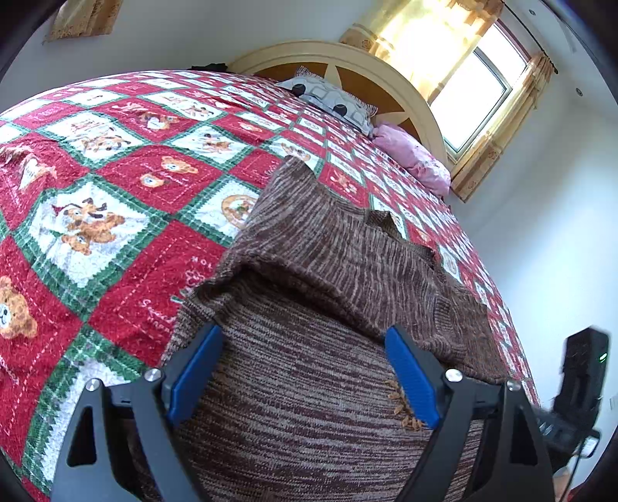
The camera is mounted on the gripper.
[request] What's farther from the viewpoint: the surface at (x=378, y=424) or the surface at (x=265, y=131)?
[A] the surface at (x=378, y=424)
[B] the surface at (x=265, y=131)
[reply] B
[request] In this image, which is closer: the surface at (x=472, y=177) or the quilt at pixel (x=127, y=216)?
[A] the surface at (x=472, y=177)
[B] the quilt at pixel (x=127, y=216)
[reply] B
[request] Judging by depth only, is the surface at (x=456, y=266) nearer to the viewer than the surface at (x=458, y=132)?
[A] Yes
[B] No
[reply] A
[request] How far is it from the quilt at pixel (x=127, y=216) over to the surface at (x=265, y=131)?
[A] 53 centimetres
[B] 29 centimetres
[C] 16 centimetres
[reply] B
[request] Between the surface at (x=458, y=132) and the surface at (x=165, y=370), what's the distance?
[A] 325 centimetres
[B] 212 centimetres
[reply] B
[request] The surface at (x=472, y=177) and the surface at (x=200, y=346): distance?
[A] 206 centimetres
[B] 306 centimetres
[reply] A
[request] Find the depth of the surface at (x=165, y=370).
[A] 5 centimetres
[B] 7 centimetres
[C] 10 centimetres
[D] 3 centimetres
[reply] B
[request] Between the surface at (x=378, y=424) and the surface at (x=456, y=266), how far is it?
[A] 163 centimetres
[B] 86 centimetres
[C] 45 centimetres
[reply] C
